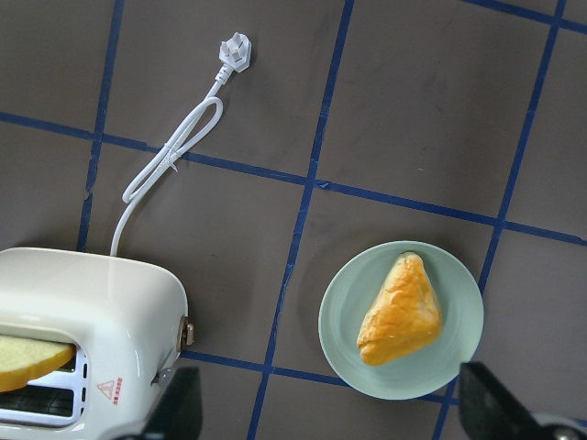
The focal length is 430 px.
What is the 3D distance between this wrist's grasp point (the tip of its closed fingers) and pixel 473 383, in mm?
52

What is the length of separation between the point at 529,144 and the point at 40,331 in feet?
1.78

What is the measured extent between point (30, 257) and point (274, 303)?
274mm

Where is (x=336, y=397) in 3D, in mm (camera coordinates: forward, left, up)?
(545, -52, -227)

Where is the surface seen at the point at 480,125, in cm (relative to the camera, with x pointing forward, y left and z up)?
(50.0, -21.7, 11.1)

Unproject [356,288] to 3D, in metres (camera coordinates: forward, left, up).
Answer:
(0.516, -0.074, -0.083)

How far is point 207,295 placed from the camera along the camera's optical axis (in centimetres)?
51.7

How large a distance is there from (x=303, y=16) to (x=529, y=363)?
1.677 feet

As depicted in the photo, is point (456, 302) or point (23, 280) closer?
point (23, 280)

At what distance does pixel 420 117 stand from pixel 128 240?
0.37 metres

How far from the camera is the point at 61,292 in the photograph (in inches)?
14.84

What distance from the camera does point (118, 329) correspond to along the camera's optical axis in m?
0.36

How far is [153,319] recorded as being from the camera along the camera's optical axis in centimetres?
40.2

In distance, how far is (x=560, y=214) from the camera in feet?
1.71

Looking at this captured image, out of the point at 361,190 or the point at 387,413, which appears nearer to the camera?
the point at 361,190

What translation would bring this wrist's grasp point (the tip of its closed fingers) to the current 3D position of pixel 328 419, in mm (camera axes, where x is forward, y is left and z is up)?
(389, -31, -200)

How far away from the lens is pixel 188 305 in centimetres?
51.8

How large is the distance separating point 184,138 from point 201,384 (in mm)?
302

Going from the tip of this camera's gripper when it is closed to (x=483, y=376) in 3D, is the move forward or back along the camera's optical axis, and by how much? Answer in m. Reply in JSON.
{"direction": "back", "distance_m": 0.028}

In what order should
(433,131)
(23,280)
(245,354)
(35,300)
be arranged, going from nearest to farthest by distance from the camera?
1. (35,300)
2. (23,280)
3. (433,131)
4. (245,354)

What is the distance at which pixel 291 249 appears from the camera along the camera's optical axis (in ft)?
1.69

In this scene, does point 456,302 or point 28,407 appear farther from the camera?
point 456,302

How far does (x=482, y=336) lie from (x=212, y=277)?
34.8cm

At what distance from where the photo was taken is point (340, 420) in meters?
0.55

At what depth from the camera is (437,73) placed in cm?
48.8

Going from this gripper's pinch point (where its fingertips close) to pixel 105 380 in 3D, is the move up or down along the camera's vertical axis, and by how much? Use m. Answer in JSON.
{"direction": "down", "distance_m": 0.077}

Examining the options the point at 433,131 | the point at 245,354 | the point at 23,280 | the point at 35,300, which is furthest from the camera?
the point at 245,354
